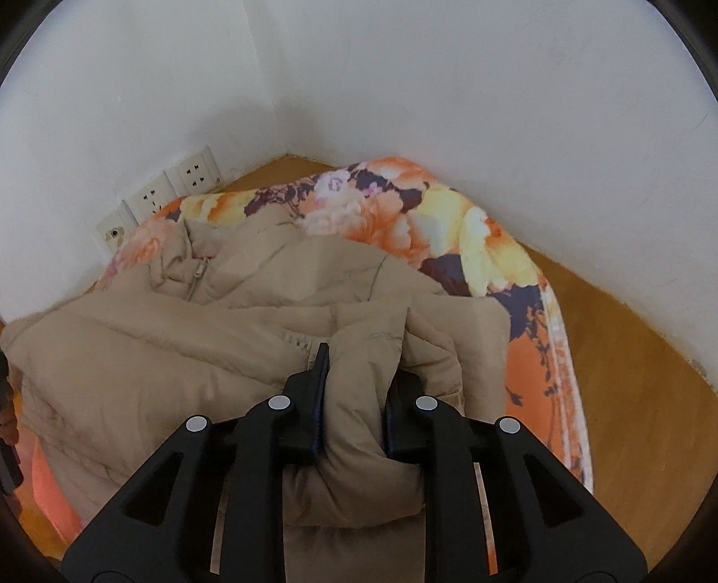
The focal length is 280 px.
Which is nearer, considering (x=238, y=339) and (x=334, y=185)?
(x=238, y=339)

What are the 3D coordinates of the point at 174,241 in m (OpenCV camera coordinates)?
(-0.197, -0.052, 0.247)

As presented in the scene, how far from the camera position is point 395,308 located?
12.1 centimetres

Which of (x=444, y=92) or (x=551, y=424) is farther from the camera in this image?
(x=444, y=92)

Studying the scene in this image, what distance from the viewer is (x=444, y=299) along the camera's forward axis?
0.132 m

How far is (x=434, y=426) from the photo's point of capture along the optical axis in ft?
0.219

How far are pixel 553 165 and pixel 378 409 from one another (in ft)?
0.760

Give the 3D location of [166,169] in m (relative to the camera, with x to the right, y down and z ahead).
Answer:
(-0.326, -0.207, 0.354)

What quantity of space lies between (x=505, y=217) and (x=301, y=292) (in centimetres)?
21.4

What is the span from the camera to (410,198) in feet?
0.755

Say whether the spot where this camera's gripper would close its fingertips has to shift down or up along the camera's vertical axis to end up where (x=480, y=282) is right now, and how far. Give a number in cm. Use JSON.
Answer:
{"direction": "up", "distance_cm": 4.1}

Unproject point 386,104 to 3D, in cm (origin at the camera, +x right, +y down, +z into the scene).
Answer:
(3.6, -21.2, 26.1)

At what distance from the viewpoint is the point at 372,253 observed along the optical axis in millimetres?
173

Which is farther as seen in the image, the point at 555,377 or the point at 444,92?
the point at 444,92

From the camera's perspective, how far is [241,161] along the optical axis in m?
0.445

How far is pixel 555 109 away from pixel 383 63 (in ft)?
0.610

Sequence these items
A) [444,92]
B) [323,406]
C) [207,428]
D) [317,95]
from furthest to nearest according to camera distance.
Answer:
[317,95]
[444,92]
[323,406]
[207,428]

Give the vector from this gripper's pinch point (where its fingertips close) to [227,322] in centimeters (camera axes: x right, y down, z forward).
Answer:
(-7.3, -1.8, 1.2)

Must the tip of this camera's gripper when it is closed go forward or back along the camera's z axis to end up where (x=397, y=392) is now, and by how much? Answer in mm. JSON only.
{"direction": "back", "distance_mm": 41}

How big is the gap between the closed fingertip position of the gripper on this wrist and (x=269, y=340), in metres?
0.045

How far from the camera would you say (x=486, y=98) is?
0.578 feet

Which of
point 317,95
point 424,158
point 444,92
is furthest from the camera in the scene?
point 317,95

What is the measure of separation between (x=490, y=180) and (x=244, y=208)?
26.7cm

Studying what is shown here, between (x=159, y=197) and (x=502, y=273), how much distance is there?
1.667 feet

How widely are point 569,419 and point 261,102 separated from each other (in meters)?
0.597

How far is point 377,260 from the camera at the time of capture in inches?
6.64

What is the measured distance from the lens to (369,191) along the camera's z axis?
0.828 feet
